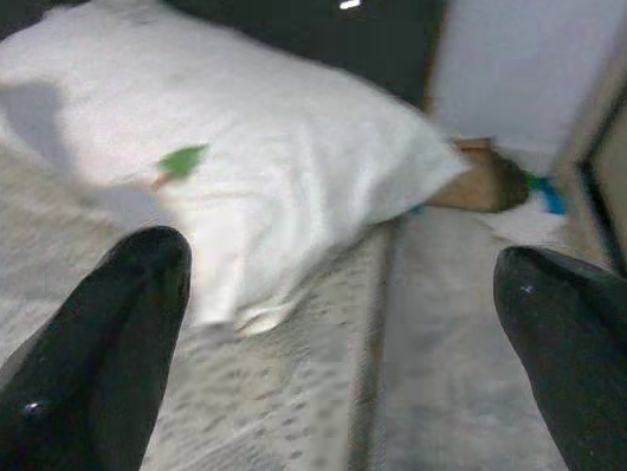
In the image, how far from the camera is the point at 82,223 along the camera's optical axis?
1.776 ft

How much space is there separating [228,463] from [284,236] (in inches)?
7.72

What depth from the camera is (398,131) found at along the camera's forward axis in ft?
1.72

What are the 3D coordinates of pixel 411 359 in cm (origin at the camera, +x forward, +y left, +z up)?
(90.5, -18.2, -23.1)

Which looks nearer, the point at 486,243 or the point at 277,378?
the point at 277,378

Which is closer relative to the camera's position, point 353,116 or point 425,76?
point 353,116

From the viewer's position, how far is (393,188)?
0.53 m

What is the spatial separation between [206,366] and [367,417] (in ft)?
0.49

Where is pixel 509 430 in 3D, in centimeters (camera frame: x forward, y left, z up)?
(82.8, -33.5, -33.3)

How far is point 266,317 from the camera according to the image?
456 mm

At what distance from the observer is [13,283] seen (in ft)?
1.59

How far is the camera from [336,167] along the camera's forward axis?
0.49 meters

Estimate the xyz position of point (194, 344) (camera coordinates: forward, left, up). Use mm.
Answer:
(452, 111, -102)

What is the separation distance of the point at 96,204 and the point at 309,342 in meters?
0.29

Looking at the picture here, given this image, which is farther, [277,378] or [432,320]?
[432,320]

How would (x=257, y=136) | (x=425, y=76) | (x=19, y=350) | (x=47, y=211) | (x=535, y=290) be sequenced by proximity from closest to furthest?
(x=19, y=350) → (x=535, y=290) → (x=257, y=136) → (x=47, y=211) → (x=425, y=76)

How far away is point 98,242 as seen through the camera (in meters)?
0.52

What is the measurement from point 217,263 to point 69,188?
25.3 centimetres

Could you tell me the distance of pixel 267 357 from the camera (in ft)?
1.48

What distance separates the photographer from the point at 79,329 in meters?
0.07

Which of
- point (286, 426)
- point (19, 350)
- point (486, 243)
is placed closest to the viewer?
point (19, 350)

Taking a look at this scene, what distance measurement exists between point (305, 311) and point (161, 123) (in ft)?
0.79
